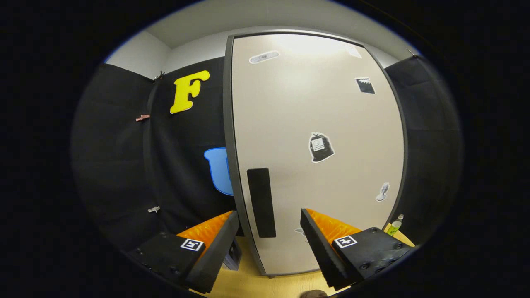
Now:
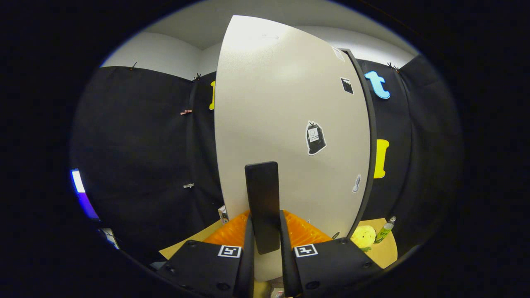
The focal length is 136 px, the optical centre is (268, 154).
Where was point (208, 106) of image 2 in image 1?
[168, 111]
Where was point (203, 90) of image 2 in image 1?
[164, 90]
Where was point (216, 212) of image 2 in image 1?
hidden
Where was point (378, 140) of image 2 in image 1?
hidden
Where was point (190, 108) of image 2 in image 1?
[148, 113]
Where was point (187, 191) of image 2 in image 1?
[154, 216]
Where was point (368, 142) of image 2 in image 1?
[400, 144]
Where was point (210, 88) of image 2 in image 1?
[172, 87]
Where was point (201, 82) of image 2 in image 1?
[164, 81]
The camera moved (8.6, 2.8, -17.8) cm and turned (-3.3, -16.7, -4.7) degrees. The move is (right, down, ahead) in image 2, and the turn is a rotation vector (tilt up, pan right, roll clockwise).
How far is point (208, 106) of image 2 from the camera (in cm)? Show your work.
Same point in image 1: (168, 111)
Lens distortion: too large to triangulate
Depth by eye ≈ 96.8 cm
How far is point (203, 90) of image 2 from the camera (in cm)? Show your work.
Same point in image 1: (164, 90)
Lens distortion: too large to triangulate
Depth by eye ≈ 96.7 cm
